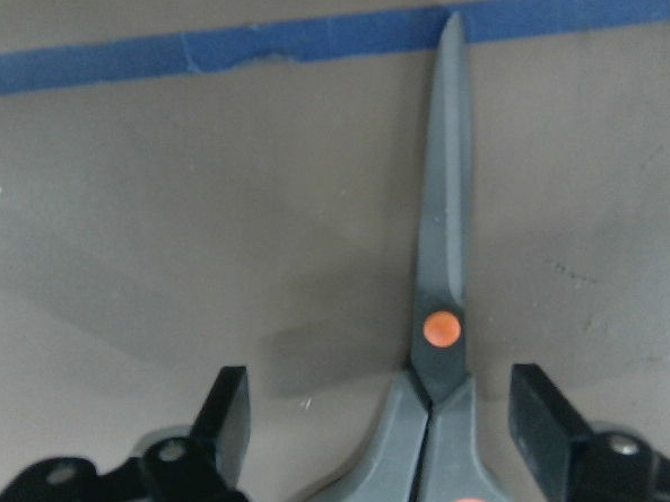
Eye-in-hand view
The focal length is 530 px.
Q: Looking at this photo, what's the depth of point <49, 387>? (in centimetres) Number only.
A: 16.5
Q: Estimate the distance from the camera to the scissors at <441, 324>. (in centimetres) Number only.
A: 15.4
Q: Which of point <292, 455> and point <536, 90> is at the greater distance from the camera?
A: point <292, 455>
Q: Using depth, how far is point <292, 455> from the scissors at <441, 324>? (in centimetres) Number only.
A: 6.6
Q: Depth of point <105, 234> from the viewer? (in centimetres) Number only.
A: 15.1
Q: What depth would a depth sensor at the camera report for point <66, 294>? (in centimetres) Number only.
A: 15.7
